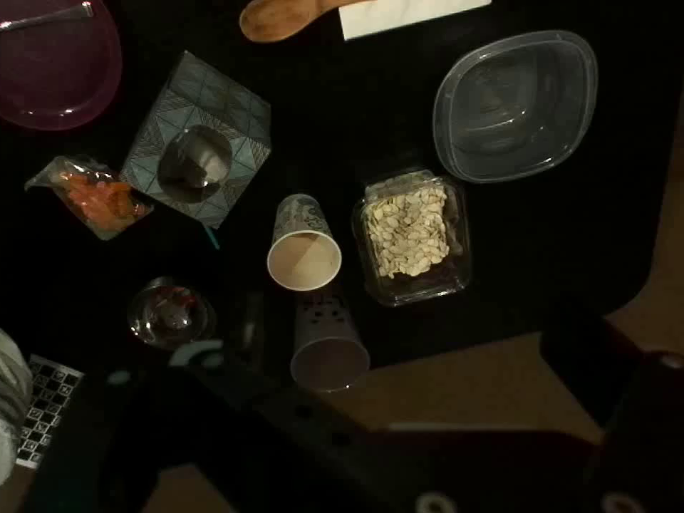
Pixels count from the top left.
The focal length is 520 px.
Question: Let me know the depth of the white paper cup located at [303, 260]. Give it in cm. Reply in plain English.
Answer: The z-distance from the camera to the white paper cup located at [303, 260] is 64 cm.

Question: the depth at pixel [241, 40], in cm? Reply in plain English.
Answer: Pixel [241, 40] sits 57 cm from the camera.

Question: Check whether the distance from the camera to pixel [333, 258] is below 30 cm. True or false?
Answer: false

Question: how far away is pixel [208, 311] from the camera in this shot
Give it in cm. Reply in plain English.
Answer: From the viewpoint of this photo, pixel [208, 311] is 73 cm away.

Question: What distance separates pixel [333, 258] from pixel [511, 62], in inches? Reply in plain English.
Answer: The estimated distance from pixel [511, 62] to pixel [333, 258] is 12 in.

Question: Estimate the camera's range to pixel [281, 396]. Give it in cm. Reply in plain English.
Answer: Pixel [281, 396] appears at a camera distance of 10 cm.

